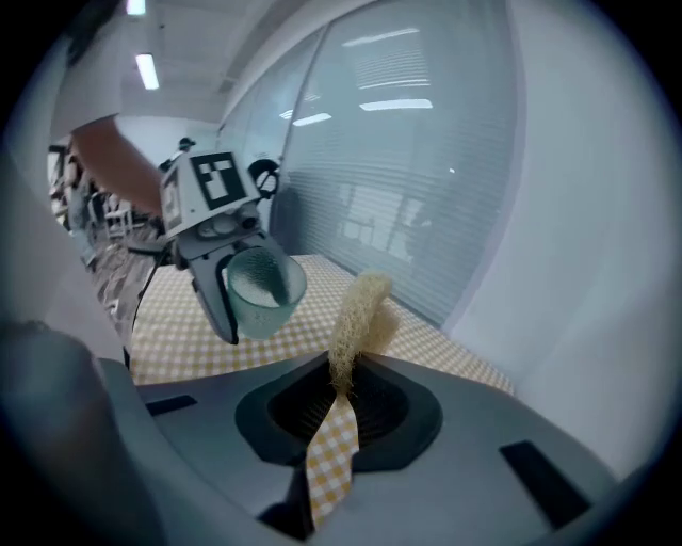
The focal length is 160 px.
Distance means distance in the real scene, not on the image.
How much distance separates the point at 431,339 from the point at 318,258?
1.594ft

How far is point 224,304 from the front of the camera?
0.447 feet

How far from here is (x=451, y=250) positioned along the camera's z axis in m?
0.390

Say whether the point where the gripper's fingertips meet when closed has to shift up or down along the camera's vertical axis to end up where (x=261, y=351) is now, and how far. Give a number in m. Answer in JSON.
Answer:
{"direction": "down", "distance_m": 0.069}

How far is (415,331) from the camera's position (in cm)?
37.3

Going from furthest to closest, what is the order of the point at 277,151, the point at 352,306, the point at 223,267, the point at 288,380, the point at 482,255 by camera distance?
1. the point at 277,151
2. the point at 482,255
3. the point at 223,267
4. the point at 352,306
5. the point at 288,380

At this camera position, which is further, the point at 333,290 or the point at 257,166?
the point at 257,166

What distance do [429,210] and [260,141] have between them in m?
1.236

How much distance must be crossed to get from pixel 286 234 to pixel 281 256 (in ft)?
2.548

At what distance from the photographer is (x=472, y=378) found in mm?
253

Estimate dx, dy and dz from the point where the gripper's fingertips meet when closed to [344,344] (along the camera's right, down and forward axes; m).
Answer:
(0.008, -0.008, -0.011)

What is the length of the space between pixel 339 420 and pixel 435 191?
0.547 metres

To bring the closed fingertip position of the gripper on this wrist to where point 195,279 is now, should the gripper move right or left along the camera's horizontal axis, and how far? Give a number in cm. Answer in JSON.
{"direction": "left", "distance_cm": 13.1}

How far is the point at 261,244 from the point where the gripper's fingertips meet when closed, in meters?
0.156

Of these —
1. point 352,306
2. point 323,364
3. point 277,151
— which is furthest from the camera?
point 277,151

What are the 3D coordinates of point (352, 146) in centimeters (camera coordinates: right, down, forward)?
(3.8, -49.5, 53.9)

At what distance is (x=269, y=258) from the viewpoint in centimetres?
19.8

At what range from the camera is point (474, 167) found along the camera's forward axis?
1.004ft

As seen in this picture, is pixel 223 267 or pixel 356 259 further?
pixel 356 259

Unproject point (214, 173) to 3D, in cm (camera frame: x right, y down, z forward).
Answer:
(-12.0, -9.3, 11.3)

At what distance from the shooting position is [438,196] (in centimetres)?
39.0

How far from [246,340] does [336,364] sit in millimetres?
209

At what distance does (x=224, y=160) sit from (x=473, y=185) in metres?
0.514

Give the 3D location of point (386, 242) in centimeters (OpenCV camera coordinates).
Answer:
(14.6, -10.0, 52.3)

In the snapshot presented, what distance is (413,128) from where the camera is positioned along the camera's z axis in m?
0.381

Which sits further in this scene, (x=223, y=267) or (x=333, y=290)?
(x=333, y=290)

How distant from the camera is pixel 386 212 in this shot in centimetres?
50.6
